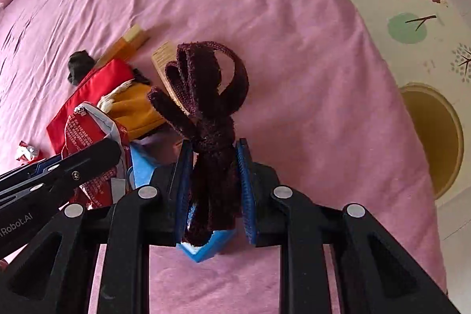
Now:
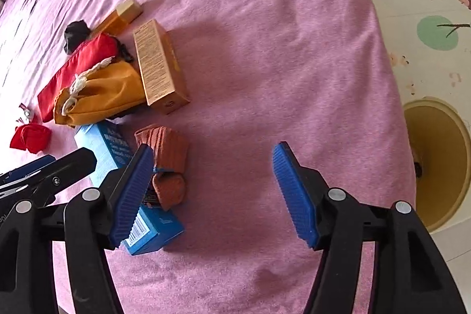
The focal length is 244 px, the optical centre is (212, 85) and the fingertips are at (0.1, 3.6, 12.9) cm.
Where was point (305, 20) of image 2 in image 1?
[306, 28]
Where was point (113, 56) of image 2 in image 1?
[133, 79]
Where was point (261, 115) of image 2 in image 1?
[287, 111]
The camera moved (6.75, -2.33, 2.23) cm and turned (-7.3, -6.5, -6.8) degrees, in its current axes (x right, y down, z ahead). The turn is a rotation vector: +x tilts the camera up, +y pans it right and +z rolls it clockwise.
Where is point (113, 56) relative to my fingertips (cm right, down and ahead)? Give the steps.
Same point in image 1: (133, 79)
Lens distortion: small
With the camera's turn undone = (133, 79) rotated by (7.3, 6.5, 6.8) degrees = (165, 41)
Shift in x = 165 - 113 = 52 px
Pixels from centre = 165 - 212 = -47 px
Depth = (focal length * move right - pixels from centre * move ahead) / shift = (244 * 6.75 - (-47) * 2.23) / 52 = (1647 - (-104.81)) / 52 = 1751.81 / 52 = 33.7 cm
Right of the camera ~ -14.6 cm
Down from the camera ~ -4.3 cm
From the fingertips = (right, down, depth) - fingertips = (-14.6, -4.3, 33.7) - (0.1, 3.6, 12.9) = (-14.7, -7.9, 20.8) cm
Between the fingers? no
